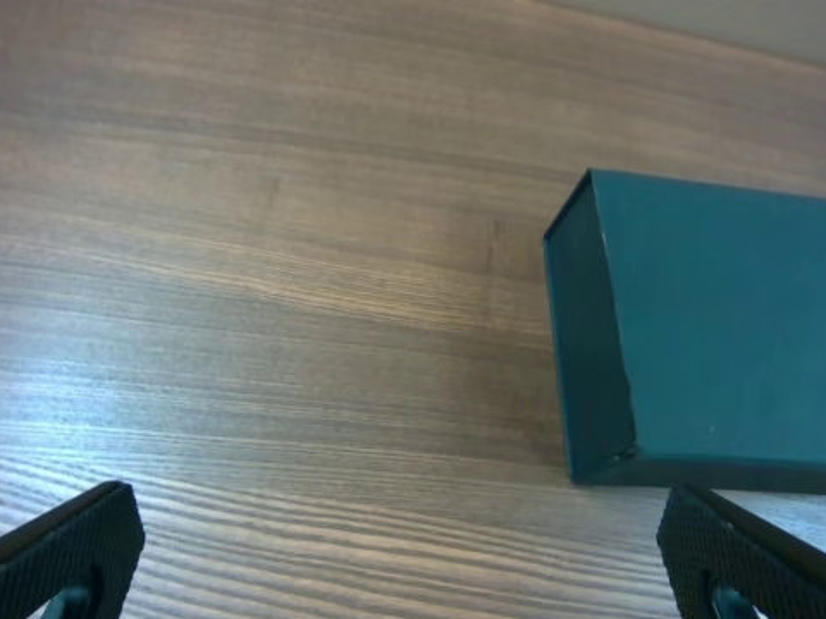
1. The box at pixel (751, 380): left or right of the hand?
Right.
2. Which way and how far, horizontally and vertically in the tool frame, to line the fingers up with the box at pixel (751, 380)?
7.4 inches right, 3.7 inches down.
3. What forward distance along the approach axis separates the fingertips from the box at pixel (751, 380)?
Approx. 7.2 inches.
